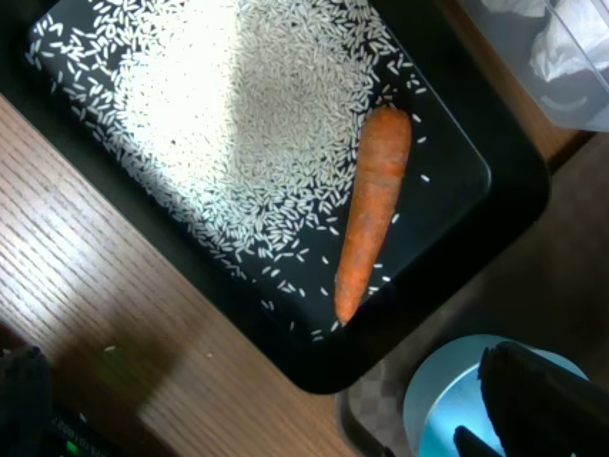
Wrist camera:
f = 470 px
- Which gripper side, right or left, should face the carrot for a sideways push, as the camera sees it?
- right
- Would turning the camera left swing it toward or away from the black tray at (467, 219)?
- away from
- Which side edge of the image is the black tray at (467, 219) close to, right or left?
- right
